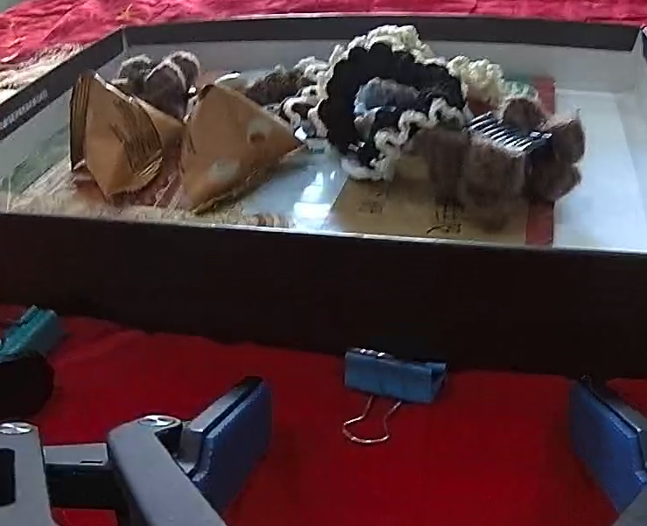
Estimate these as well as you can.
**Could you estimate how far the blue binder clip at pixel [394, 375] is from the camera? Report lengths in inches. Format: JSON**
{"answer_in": 6.8}

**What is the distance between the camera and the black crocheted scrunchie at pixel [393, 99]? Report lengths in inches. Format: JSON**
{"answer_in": 9.3}

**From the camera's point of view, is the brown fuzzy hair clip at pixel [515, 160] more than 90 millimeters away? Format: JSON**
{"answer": true}

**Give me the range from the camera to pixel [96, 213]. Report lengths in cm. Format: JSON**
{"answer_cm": 26.4}

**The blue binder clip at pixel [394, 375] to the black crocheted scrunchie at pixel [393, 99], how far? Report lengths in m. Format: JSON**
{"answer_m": 0.111}

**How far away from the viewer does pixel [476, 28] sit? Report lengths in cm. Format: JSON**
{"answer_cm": 32.4}

